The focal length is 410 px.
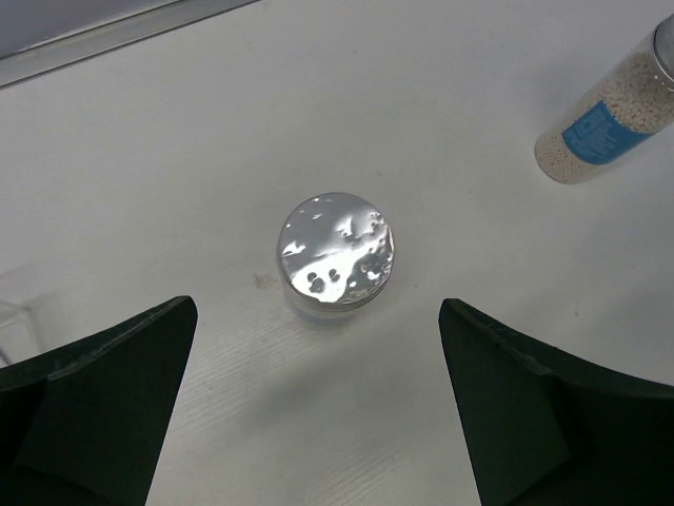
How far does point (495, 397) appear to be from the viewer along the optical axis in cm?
10.0

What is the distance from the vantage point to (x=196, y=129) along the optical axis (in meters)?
0.36

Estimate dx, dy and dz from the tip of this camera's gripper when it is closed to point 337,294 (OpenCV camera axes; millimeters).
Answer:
(8, -1, 40)

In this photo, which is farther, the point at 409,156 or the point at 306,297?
the point at 409,156

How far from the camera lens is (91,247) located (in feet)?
1.08

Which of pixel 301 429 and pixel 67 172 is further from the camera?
pixel 67 172

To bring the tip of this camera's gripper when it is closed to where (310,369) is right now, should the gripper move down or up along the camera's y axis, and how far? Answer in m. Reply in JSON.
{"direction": "down", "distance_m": 0.069}

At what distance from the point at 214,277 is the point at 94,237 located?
0.338ft

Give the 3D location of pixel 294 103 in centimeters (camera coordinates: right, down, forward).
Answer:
(-3.5, -14.3, 37.6)

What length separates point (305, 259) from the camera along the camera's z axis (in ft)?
0.63

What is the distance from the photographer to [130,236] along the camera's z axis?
13.14 inches

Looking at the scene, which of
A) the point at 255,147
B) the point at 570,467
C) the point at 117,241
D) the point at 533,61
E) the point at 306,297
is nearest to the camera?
the point at 570,467

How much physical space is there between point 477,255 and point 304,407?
0.631 feet

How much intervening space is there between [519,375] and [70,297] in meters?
0.34

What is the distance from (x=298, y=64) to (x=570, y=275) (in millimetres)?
314

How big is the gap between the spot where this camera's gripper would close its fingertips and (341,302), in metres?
0.04

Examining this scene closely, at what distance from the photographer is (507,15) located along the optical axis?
0.42 meters

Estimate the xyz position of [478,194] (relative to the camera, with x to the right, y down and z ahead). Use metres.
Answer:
(0.132, -0.059, 0.371)

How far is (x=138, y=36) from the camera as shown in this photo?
1.280ft

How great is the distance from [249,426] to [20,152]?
0.30m

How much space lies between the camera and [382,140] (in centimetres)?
37.5

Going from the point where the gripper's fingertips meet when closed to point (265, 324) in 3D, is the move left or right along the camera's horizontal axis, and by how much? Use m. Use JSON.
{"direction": "left", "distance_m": 0.048}

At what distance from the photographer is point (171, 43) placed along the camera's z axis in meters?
0.38

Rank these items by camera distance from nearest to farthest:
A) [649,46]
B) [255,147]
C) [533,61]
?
[649,46], [255,147], [533,61]

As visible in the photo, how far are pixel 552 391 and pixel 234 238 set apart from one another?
0.971 ft

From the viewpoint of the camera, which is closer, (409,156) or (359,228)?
(359,228)

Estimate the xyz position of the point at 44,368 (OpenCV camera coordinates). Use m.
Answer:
(-0.058, 0.022, 0.083)
